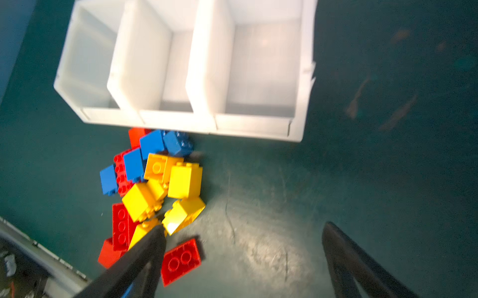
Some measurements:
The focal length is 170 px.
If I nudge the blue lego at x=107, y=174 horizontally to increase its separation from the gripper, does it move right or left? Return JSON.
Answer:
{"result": "left"}
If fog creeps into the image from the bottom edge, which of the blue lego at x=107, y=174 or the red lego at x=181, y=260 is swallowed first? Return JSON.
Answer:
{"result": "the red lego"}
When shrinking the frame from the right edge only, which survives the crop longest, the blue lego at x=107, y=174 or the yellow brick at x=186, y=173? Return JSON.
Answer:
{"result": "the blue lego"}
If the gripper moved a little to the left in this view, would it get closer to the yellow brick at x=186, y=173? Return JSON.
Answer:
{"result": "yes"}
